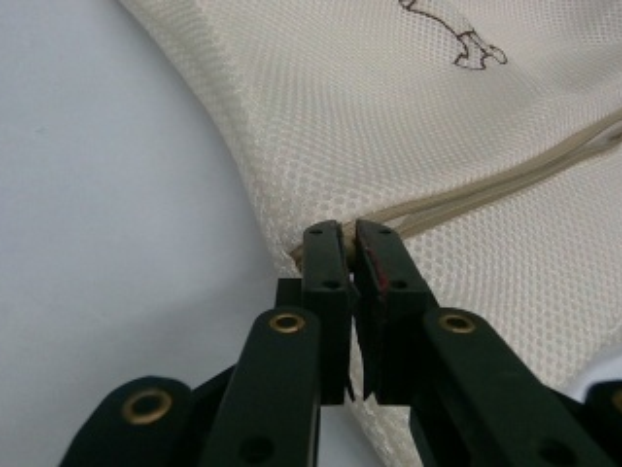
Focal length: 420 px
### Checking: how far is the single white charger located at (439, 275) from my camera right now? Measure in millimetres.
not in frame

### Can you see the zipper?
yes

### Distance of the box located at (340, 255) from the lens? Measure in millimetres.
not in the image

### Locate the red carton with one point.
red carton not found

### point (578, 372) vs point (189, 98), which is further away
point (189, 98)

